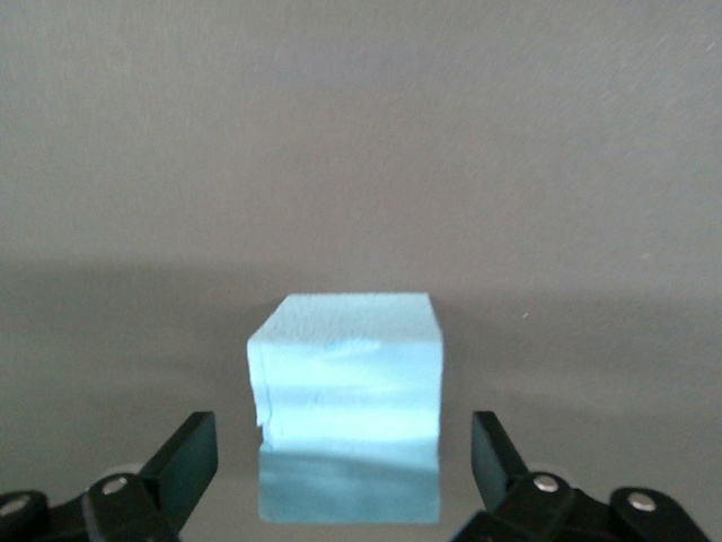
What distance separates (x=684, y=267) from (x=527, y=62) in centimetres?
10.7

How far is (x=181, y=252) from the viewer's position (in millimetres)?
183

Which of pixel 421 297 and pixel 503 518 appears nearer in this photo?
pixel 503 518

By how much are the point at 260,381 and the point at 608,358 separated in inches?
5.87

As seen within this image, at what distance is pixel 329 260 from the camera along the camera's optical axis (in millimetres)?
182

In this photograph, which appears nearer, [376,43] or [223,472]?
[376,43]

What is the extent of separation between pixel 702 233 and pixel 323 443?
17.2cm

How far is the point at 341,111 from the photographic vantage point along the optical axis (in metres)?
0.17

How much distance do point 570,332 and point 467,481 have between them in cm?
8.3

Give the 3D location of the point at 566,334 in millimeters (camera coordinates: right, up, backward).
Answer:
(87, -27, -187)

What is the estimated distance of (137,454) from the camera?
7.91 inches

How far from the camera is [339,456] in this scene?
0.13 metres

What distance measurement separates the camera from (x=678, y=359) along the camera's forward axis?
18.8 centimetres

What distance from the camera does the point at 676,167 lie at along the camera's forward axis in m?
0.17

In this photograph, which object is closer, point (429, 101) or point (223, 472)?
point (429, 101)

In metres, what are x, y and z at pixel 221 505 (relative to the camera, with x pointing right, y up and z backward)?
(-0.067, -0.110, -0.205)

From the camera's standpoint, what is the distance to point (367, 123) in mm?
172
